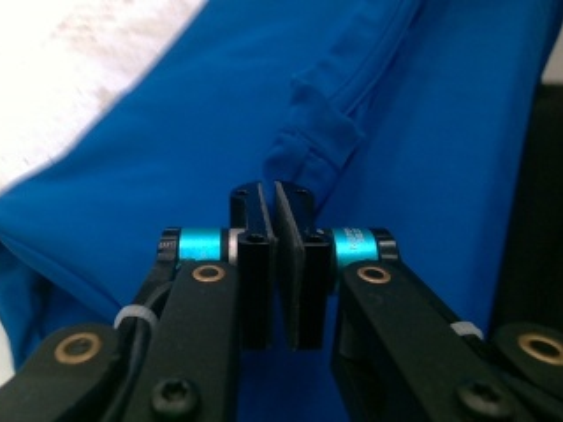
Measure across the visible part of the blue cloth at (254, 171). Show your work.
Real size: about 20.0 cm
Edges: (3, 192), (519, 149)
Apparent size = sqrt((519 - 3)^2 + (192 - 149)^2) = 518 px
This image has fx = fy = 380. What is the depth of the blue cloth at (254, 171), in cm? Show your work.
Depth = focal length * real size / apparent size = 380 * 20.0 / 518 = 14.7 cm
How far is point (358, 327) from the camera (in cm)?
6.6
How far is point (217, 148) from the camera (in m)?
0.163
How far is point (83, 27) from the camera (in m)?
0.252
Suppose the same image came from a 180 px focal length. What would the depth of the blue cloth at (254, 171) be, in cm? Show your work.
Depth = focal length * real size / apparent size = 180 * 20.0 / 518 = 6.9 cm
